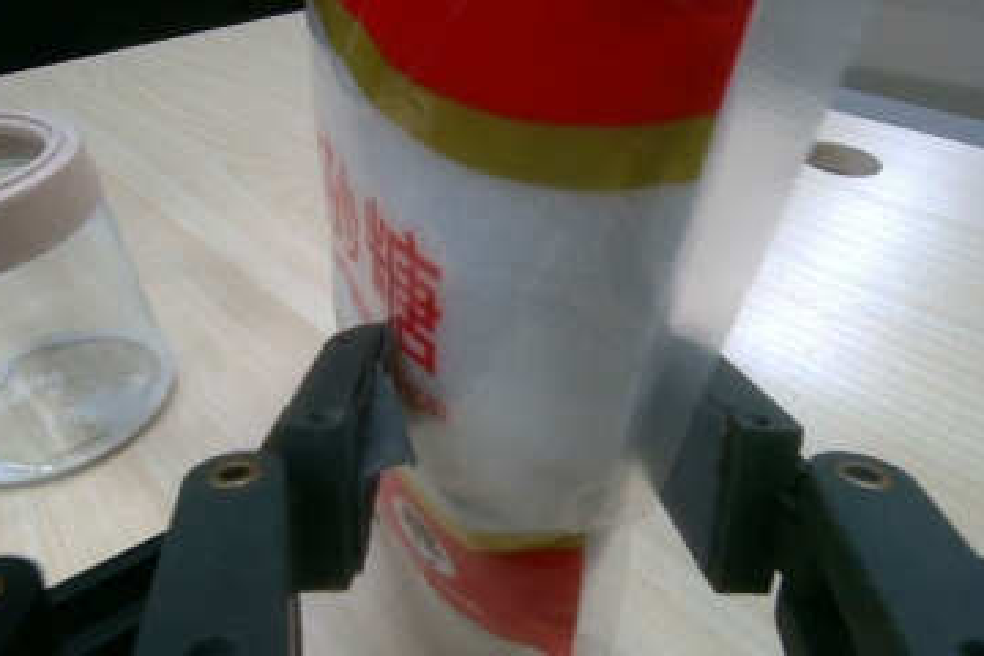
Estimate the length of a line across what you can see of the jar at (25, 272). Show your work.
Actual span ≈ 11.5 cm
Edges: (25, 116), (25, 485)
Span in the image = 485 - 116 = 369 px
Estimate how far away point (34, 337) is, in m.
0.17
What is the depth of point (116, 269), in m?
0.18
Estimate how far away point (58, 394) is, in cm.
17.7
